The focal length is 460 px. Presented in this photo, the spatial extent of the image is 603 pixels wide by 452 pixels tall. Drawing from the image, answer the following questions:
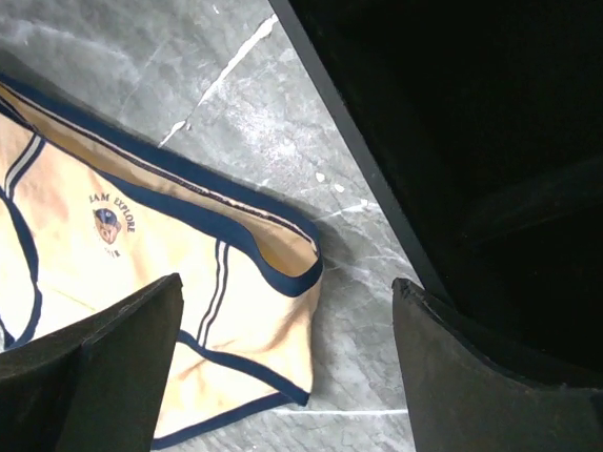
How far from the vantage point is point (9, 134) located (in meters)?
0.297

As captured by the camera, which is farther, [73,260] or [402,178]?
[73,260]

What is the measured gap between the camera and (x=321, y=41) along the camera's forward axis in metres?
0.127

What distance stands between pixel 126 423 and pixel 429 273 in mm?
86

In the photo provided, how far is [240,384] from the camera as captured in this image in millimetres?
268

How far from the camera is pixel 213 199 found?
0.240 metres

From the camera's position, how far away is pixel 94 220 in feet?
0.934

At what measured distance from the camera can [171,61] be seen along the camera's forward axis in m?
0.235

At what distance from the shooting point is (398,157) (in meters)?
0.134

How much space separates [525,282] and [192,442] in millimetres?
232

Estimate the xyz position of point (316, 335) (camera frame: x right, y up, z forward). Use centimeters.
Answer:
(0.8, -5.8, 24.0)

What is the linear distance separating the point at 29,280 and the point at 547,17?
34.7 cm

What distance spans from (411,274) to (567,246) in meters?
0.064

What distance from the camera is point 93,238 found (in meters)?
0.289

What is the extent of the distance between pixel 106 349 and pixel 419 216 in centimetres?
8.7

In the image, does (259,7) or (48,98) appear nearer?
(259,7)

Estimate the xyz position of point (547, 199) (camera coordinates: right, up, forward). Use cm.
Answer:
(7.9, 0.9, 14.6)

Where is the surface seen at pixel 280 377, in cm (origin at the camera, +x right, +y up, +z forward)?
(-1.2, -8.3, 25.0)

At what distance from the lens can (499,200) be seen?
0.163 metres

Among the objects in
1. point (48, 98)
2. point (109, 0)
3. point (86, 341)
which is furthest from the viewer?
point (48, 98)

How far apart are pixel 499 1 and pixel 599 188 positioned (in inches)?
3.12

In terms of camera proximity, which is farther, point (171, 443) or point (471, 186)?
point (171, 443)

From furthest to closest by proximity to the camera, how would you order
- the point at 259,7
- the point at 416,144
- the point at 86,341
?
the point at 259,7
the point at 416,144
the point at 86,341
